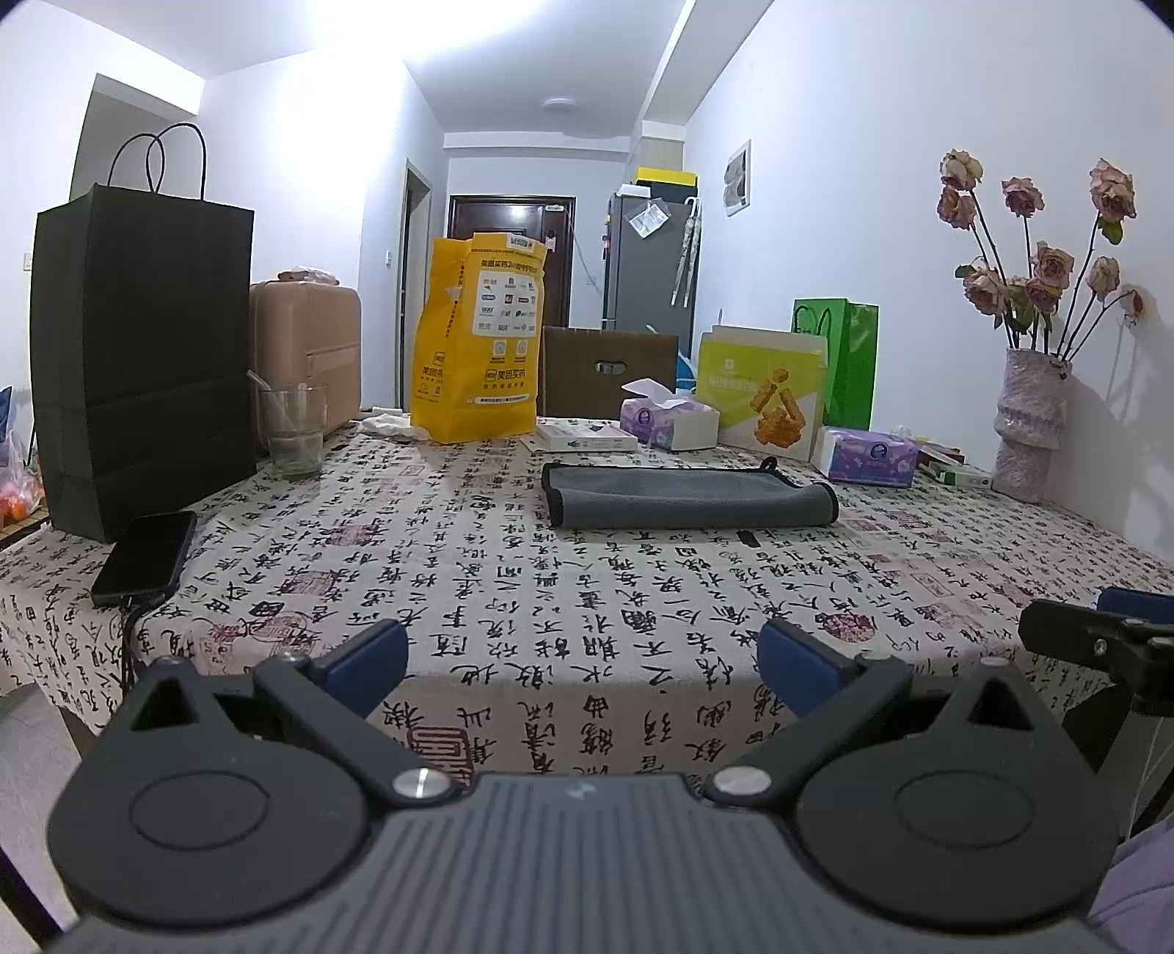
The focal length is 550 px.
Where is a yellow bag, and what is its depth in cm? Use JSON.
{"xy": [478, 338], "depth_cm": 72.8}
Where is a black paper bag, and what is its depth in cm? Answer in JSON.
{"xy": [140, 353], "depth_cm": 36.5}
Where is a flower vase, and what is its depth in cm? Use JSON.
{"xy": [1032, 426], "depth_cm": 62.0}
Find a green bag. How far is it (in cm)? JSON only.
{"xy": [848, 364], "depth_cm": 80.6}
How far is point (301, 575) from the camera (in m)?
0.35
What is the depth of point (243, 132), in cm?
229.9
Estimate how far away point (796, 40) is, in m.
1.48
